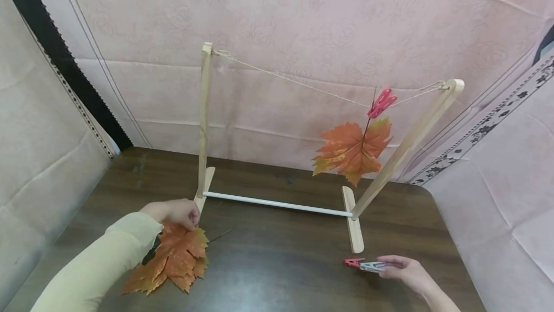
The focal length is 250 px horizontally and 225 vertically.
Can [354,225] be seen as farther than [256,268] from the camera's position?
Yes

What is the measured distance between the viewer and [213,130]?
2.286 ft

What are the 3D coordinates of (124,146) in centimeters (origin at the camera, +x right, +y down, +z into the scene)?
(-48.5, -3.5, 75.6)

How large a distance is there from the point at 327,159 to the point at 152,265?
0.443 m

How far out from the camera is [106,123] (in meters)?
0.641

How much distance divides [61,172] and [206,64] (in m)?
0.486

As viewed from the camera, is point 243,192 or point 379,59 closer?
point 379,59

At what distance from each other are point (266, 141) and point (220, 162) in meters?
0.172

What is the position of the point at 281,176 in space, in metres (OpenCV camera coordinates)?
(0.013, 0.072, 0.793)

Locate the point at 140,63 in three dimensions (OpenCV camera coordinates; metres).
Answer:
(-0.289, -0.216, 0.507)

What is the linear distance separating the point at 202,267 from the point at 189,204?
0.167 meters

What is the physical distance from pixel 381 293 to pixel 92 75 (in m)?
0.843

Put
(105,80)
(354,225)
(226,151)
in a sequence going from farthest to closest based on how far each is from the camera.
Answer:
(226,151) → (354,225) → (105,80)

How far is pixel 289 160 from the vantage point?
2.548 ft

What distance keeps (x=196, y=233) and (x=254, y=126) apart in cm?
33.0

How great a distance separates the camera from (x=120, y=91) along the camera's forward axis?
563 mm

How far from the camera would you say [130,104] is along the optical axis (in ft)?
1.966

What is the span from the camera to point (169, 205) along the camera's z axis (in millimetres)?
468

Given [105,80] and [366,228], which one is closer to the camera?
[105,80]

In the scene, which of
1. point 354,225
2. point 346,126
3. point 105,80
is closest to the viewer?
point 346,126

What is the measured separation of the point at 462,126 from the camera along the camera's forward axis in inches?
24.30

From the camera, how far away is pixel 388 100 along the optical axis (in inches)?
15.87

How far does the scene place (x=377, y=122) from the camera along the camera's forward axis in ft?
1.506
